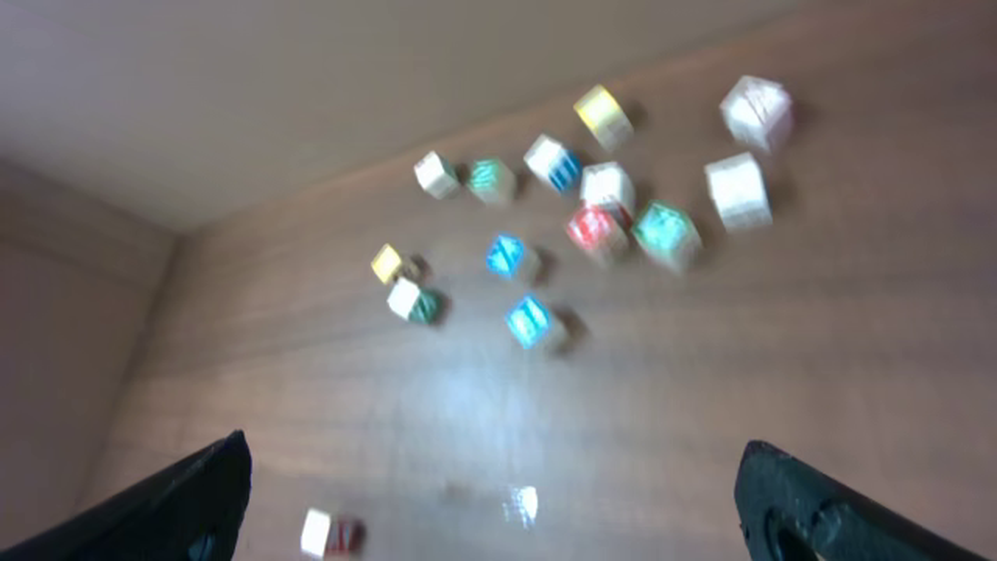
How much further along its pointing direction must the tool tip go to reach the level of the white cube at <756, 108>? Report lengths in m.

around 0.302 m

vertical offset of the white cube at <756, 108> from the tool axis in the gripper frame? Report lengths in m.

up by 0.034 m

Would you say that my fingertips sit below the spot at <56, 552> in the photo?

no

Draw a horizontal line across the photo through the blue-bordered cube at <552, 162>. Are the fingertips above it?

no

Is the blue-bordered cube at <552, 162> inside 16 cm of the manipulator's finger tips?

no

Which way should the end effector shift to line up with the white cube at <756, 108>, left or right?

right

